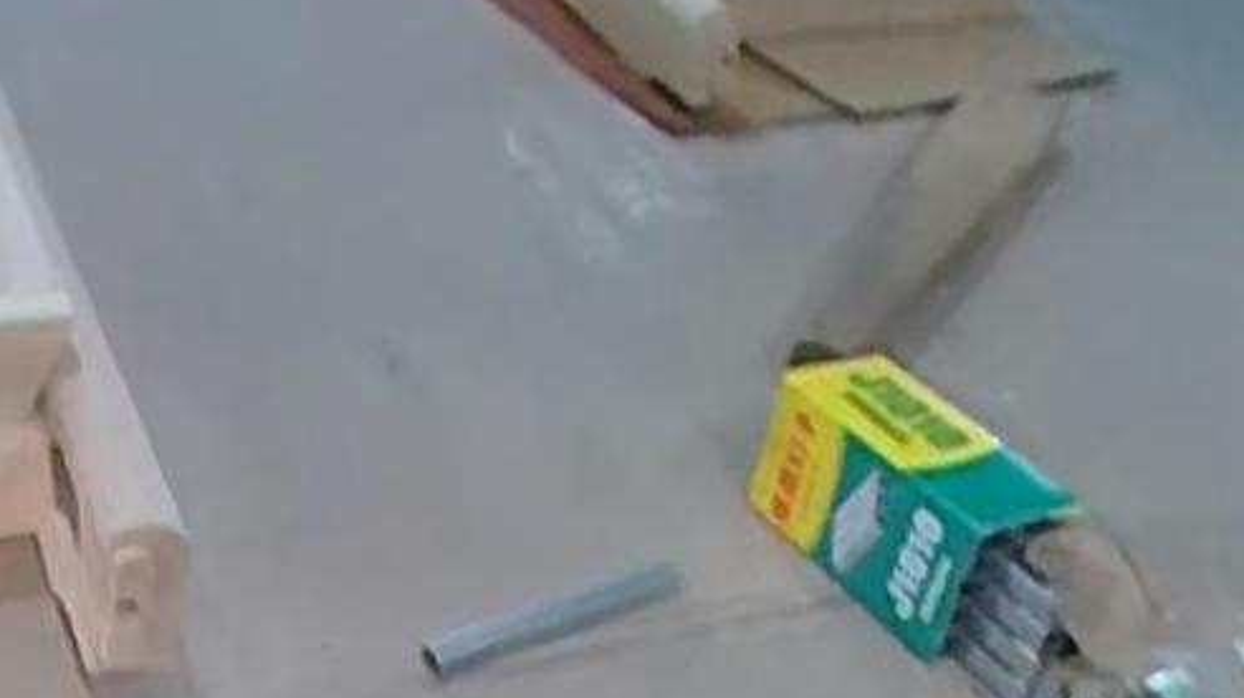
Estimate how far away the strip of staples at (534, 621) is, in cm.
72.9
